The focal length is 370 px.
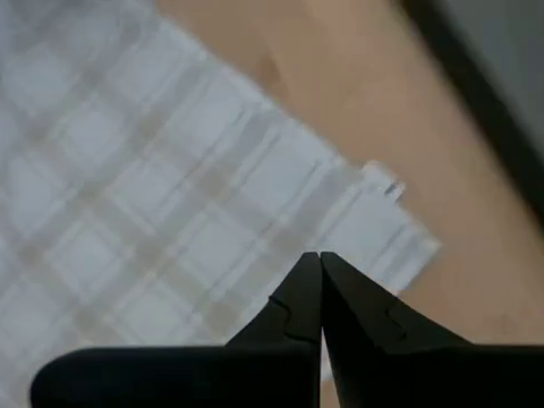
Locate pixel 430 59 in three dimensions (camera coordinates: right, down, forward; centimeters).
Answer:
(12.7, -11.6, 29.0)

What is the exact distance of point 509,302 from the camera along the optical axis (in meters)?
0.246

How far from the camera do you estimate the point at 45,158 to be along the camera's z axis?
328mm

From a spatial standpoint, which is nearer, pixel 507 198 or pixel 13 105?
pixel 507 198

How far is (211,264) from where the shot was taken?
0.285 m

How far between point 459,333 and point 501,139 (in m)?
0.145

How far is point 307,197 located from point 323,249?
0.137ft

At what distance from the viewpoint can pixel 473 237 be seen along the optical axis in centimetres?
25.8

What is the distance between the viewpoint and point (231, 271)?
282mm

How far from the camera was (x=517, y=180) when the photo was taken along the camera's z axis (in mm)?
260

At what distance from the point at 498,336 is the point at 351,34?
0.841 feet

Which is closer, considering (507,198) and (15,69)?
(507,198)

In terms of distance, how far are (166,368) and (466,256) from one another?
0.268m

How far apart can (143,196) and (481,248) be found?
263 millimetres

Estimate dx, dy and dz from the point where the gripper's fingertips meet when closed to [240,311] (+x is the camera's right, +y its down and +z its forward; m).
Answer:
(-0.037, 0.061, 0.166)

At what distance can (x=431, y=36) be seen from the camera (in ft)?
0.961

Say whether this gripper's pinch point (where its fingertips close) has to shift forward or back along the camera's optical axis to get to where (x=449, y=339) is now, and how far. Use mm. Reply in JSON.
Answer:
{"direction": "back", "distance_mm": 49}

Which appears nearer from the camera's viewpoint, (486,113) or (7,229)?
(486,113)

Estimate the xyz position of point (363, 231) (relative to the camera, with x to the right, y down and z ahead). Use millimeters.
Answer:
(68, 21, 272)

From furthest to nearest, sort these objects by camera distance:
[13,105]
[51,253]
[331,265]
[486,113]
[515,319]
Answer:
1. [13,105]
2. [51,253]
3. [486,113]
4. [515,319]
5. [331,265]

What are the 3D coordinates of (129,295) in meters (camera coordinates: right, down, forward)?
(-0.111, 0.072, 0.291)

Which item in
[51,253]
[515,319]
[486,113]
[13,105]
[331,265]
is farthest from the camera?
[13,105]

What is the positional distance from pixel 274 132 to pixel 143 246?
0.140 meters

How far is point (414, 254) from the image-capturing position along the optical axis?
0.863 feet

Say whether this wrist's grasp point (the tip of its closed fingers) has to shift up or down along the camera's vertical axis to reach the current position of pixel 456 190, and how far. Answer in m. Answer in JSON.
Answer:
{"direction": "up", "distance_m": 0.028}

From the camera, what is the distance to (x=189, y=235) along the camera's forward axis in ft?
0.961

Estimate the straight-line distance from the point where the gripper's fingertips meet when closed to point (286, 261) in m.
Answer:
0.170
